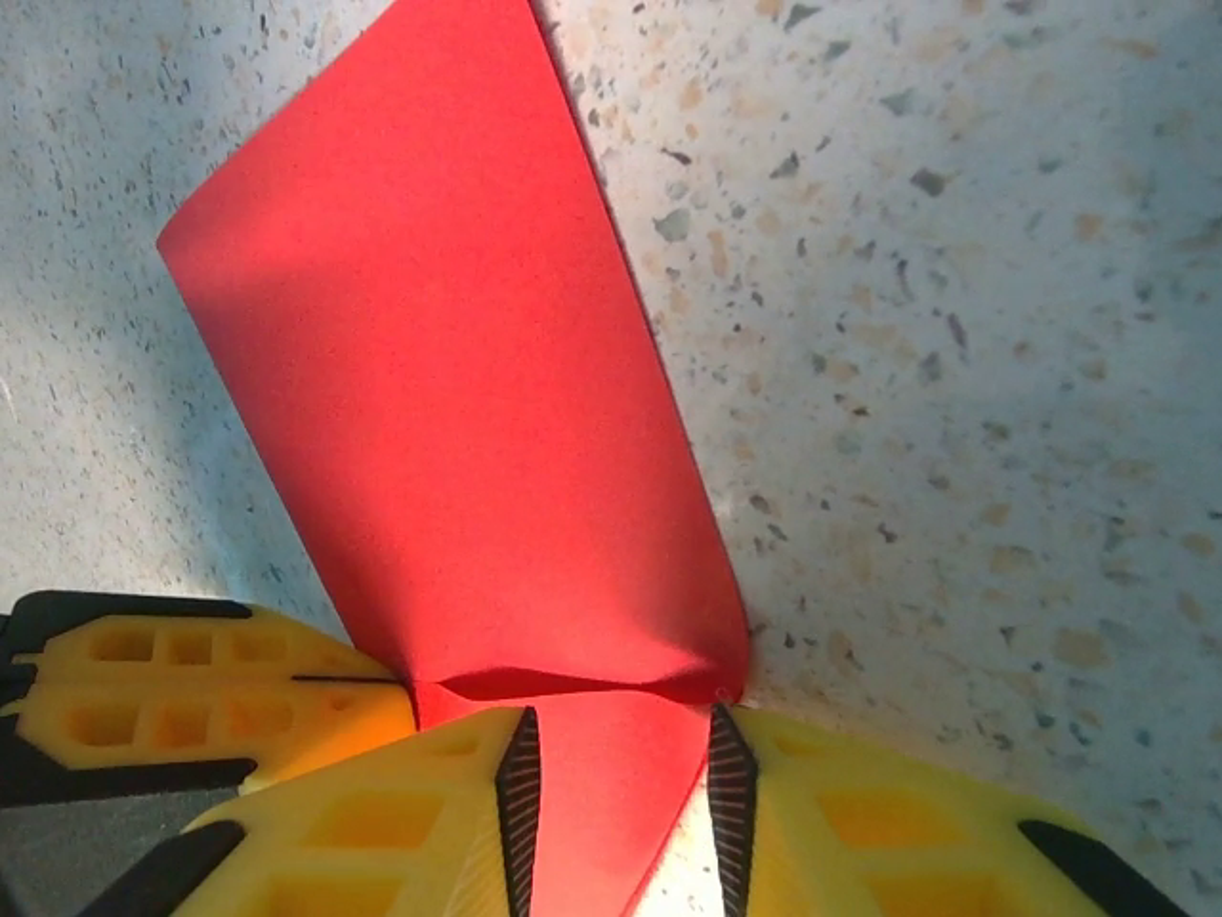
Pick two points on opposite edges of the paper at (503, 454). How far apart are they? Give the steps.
True size ≈ 12.4 cm
Opposite edges: (320, 78), (677, 811)
Apparent size = √((677 − 320)² + (811 − 78)²) = 815 px
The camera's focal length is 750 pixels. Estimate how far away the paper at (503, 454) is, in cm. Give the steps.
Distance = focal length × true size / apparent size = 750 × 12.4 / 815 = 11.4 cm
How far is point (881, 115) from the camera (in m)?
0.067
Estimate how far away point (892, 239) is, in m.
0.069
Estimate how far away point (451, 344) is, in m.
0.113
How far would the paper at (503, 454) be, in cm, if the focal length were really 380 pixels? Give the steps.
Distance = focal length × true size / apparent size = 380 × 12.4 / 815 = 5.8 cm
